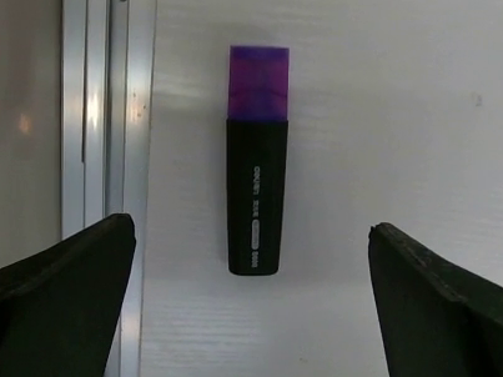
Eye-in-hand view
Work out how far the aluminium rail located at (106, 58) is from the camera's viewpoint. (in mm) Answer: 220
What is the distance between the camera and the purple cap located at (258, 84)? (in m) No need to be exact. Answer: 0.21
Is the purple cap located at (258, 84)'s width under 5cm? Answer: yep
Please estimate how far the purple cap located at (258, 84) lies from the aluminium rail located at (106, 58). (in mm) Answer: 71
